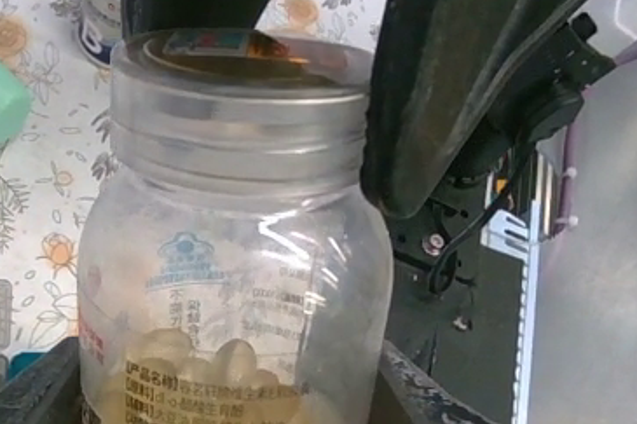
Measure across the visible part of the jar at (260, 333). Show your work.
Real size ≈ 4.5 cm
Opposite edges: (81, 333), (383, 333)
Size in pixels = 383 − 81 = 302 px
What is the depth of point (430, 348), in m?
0.456
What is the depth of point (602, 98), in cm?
61.7
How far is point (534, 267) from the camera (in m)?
0.512
